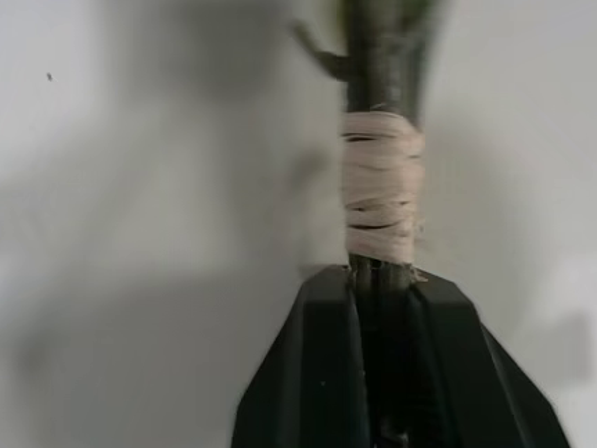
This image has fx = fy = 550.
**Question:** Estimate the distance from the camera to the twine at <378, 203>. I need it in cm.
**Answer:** 8.7 cm

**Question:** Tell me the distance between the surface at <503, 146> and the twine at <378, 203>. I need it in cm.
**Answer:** 4.7 cm

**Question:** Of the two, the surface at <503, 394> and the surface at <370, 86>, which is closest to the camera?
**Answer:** the surface at <503, 394>

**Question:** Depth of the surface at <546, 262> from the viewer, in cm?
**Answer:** 12.1 cm

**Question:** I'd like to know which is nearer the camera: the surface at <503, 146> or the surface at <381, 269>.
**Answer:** the surface at <381, 269>

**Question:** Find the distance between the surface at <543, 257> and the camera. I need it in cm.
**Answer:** 12.1 cm

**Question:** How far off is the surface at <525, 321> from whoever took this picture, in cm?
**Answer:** 12.2 cm

